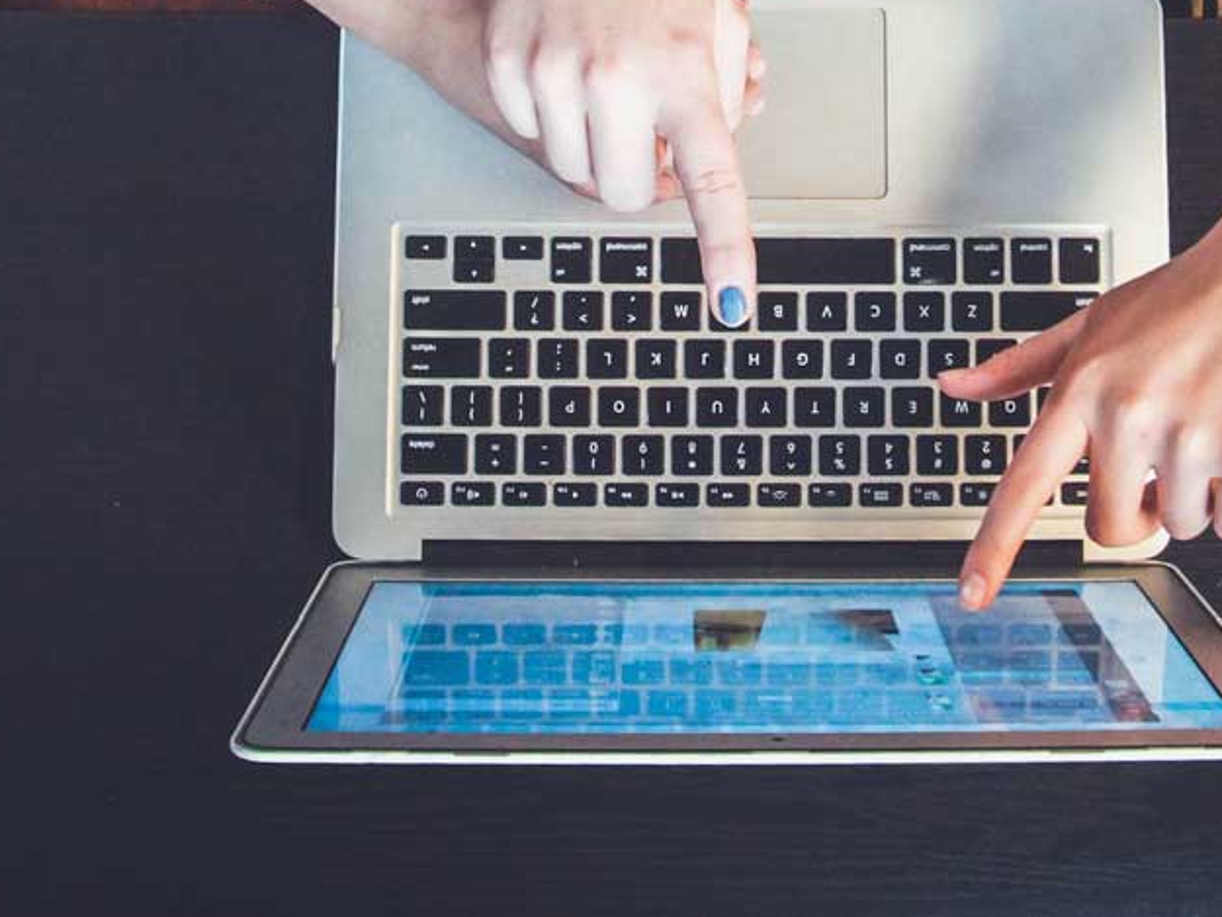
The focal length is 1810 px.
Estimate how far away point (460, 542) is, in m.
0.642
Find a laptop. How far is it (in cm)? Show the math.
Pixel: (759, 446)
Opposite edges: (231, 745), (1164, 261)
Apparent span = sqrt((1164 - 231)^2 + (745 - 261)^2) = 1051 px
True span: about 37.3 cm
Distance from the camera = focal length * true span / apparent span = 1810 * 37.3 / 1051 = 64.2 cm
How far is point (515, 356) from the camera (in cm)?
64.3
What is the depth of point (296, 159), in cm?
66.0
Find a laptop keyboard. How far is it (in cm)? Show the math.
Pixel: (718, 393)
Opposite edges: (401, 382), (1099, 288)
Apparent span = sqrt((1099 - 401)^2 + (382 - 288)^2) = 704 px
True span: about 25.1 cm
Distance from the camera = focal length * true span / apparent span = 1810 * 25.1 / 704 = 64.5 cm
